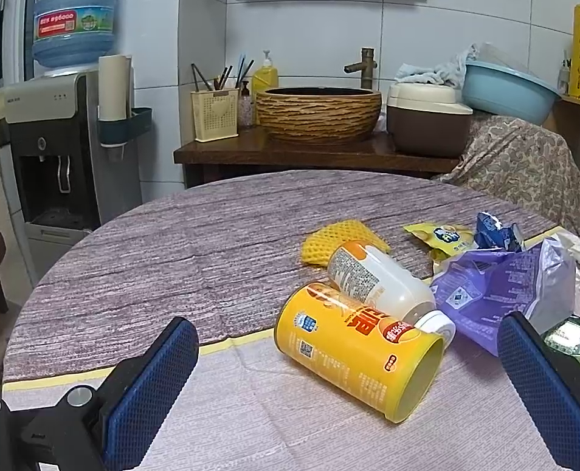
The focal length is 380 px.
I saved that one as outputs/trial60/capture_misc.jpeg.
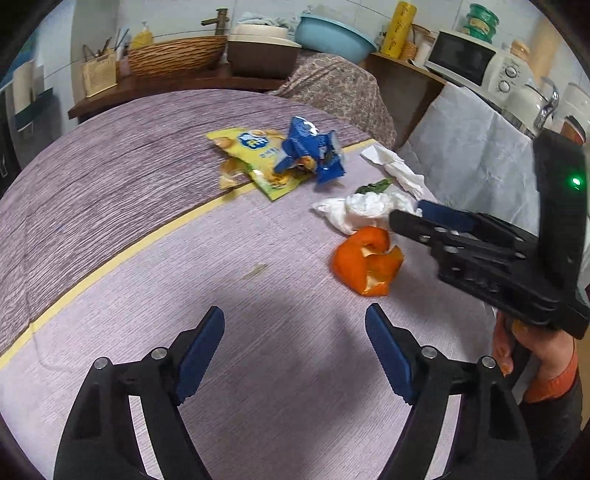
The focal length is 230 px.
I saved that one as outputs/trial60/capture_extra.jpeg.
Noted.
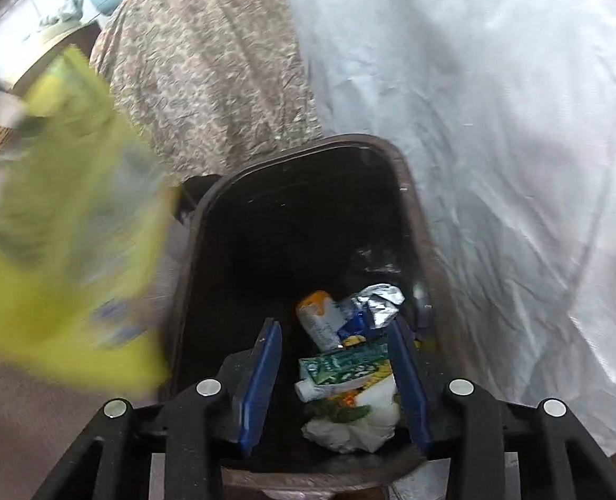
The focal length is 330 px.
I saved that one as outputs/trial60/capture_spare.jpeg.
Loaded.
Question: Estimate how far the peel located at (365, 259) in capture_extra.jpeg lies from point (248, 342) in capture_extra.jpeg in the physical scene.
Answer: 10 centimeters.

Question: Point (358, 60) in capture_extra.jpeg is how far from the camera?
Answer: 63 centimeters.

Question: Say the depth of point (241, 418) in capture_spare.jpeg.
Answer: 7 centimeters.

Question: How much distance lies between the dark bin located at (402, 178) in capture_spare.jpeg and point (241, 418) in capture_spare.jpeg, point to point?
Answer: 22 centimeters.

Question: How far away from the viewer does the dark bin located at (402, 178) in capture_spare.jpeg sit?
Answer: 25 centimeters.

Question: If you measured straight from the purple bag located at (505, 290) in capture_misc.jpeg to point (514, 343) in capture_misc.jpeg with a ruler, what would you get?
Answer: 21 centimeters.

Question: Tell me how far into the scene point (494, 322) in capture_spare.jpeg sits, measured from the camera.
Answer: 29 centimeters.

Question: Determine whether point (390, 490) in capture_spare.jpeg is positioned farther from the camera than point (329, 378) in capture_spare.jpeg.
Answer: Yes.

